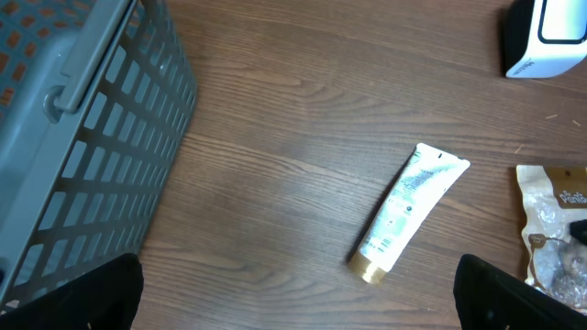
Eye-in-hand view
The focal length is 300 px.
Query: Give me a length estimate for the tube.
Result: Roughly 21.1 cm.
Query: is the tube thinner than 3 cm across
(Y/N)
Result: N.
Query: How much is the distance from the grey plastic lattice basket located at (98, 81) to the tube located at (433, 170)?
Result: Roughly 39.3 cm.
Query: distance camera the tube
Result: Roughly 41.2 cm.
Query: Give the depth of the grey plastic lattice basket relative to the camera.
Result: Roughly 18.9 cm.
